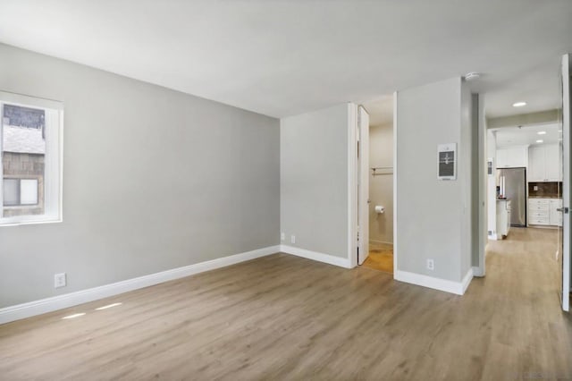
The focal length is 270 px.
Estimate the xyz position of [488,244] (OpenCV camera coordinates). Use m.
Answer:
(4.23, 1.13, 5.63)

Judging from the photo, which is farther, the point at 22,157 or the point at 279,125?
the point at 279,125

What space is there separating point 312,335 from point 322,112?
335 cm

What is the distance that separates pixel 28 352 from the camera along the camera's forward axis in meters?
1.99

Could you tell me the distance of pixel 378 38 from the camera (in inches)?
88.9

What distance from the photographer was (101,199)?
9.68 feet

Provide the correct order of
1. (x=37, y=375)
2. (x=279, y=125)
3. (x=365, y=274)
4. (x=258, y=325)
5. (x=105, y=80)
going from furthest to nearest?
(x=279, y=125) → (x=365, y=274) → (x=105, y=80) → (x=258, y=325) → (x=37, y=375)

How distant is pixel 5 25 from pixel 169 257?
2.66 meters

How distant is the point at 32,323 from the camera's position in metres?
2.41

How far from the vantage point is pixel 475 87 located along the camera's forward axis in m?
3.40

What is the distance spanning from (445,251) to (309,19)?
285 centimetres

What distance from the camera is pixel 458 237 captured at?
10.0 ft

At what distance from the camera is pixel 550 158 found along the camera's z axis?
787 cm

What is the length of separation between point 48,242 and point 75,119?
1.26m

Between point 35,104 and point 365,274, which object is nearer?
point 35,104

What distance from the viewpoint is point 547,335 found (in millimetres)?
2219

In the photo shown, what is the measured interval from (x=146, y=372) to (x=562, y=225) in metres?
3.91

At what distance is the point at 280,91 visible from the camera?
3609 mm

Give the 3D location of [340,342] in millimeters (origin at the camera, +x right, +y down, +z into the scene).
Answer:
(432, 1197, 2119)

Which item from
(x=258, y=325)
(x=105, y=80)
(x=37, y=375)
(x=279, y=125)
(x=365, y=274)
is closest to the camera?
(x=37, y=375)

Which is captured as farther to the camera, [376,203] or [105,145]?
[376,203]

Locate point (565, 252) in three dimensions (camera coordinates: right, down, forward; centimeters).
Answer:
(265, 59, 256)

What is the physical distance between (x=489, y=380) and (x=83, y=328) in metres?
3.09
